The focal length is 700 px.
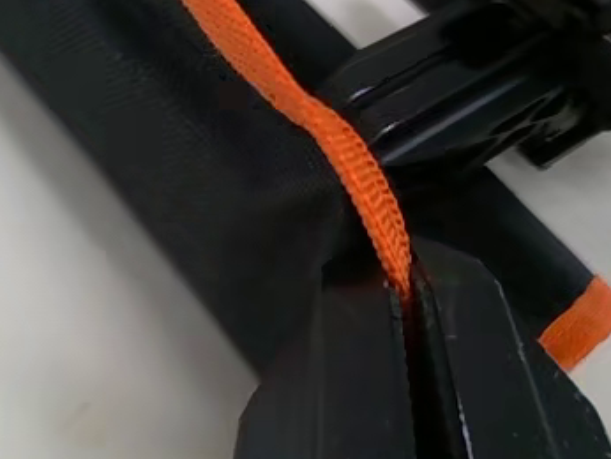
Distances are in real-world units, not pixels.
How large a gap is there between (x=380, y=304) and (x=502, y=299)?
0.01m

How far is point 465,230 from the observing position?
0.15 metres

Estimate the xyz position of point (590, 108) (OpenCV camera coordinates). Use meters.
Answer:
(0.071, -0.030, 0.169)

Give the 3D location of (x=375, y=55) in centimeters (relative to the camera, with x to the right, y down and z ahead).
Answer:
(1.5, -3.8, 15.1)

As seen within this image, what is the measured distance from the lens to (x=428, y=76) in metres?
0.15

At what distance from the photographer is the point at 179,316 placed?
0.480ft

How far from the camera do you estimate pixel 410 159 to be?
0.14 meters

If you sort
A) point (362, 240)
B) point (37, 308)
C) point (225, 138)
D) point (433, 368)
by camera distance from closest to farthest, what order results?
point (433, 368) → point (362, 240) → point (225, 138) → point (37, 308)

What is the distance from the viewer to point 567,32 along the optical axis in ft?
0.49

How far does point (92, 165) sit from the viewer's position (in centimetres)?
16.2

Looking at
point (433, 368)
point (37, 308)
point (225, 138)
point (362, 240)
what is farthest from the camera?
point (37, 308)

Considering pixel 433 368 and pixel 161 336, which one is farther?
pixel 161 336

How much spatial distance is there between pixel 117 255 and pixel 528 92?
9.6cm

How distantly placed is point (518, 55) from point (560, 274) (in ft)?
0.16

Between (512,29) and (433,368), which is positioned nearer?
(433,368)

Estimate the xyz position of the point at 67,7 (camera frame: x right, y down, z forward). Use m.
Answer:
(-0.046, -0.043, 0.135)

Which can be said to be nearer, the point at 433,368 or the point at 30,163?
the point at 433,368

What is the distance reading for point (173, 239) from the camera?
0.14 meters

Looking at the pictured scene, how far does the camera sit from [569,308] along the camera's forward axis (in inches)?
5.81

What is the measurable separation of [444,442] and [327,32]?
123 mm

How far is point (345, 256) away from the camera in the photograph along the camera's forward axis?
0.09m

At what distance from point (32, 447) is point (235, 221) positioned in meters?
0.06
